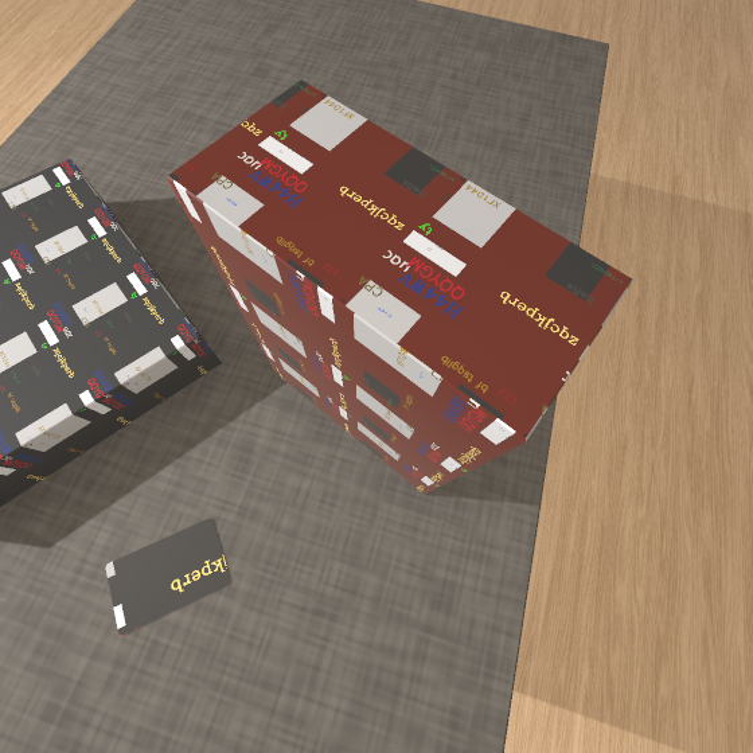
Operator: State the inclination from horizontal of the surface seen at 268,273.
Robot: 90 deg
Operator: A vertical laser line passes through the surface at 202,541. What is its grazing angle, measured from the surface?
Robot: 90 deg
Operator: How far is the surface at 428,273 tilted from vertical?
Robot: 90 deg
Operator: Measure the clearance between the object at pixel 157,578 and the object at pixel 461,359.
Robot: 5.0 inches
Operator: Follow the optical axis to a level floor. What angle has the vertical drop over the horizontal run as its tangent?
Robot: 69 deg
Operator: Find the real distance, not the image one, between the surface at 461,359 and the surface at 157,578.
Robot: 12.2 inches
